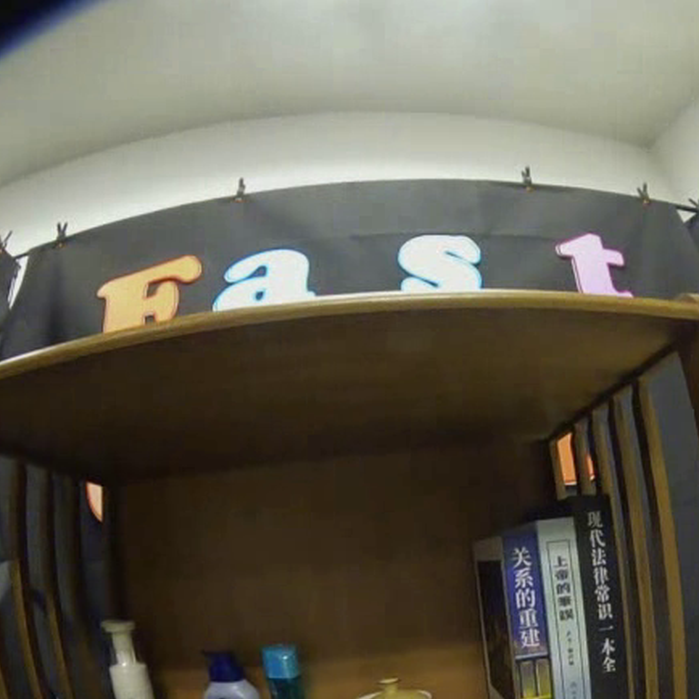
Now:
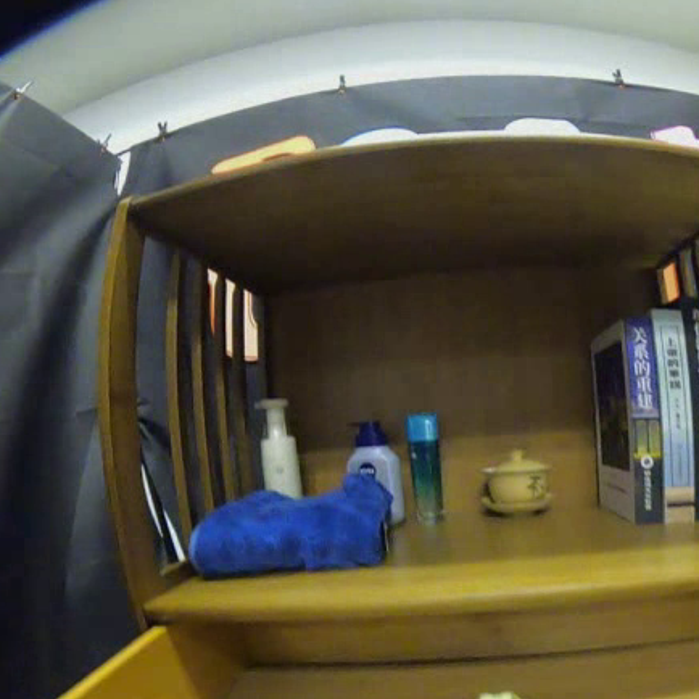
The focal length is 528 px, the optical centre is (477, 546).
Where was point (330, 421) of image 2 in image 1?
[187, 636]
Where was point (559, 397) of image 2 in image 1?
[443, 605]
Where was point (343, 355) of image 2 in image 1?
[197, 558]
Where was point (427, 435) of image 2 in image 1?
[287, 672]
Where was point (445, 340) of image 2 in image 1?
[307, 543]
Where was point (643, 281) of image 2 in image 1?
[536, 457]
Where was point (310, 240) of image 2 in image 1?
[137, 435]
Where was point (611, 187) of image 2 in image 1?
[484, 364]
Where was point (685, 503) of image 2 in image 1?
out of view
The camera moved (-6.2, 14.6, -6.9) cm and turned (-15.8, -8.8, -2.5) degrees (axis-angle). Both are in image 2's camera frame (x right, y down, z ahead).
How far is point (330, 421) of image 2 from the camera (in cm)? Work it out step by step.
Same point in image 1: (187, 636)
Lens distortion: too large to triangulate
Depth ≈ 70.9 cm
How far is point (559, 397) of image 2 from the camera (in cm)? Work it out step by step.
Same point in image 1: (443, 605)
Lens distortion: too large to triangulate
Depth ≈ 70.8 cm
